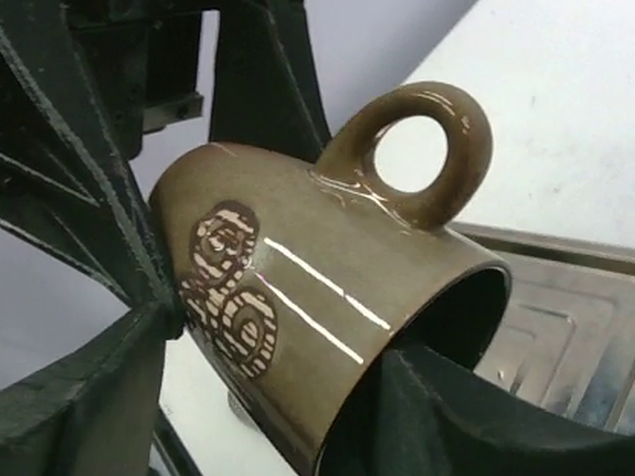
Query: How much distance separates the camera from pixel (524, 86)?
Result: roughly 669 mm
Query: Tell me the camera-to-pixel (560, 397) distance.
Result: roughly 441 mm
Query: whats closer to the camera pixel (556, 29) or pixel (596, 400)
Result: pixel (596, 400)
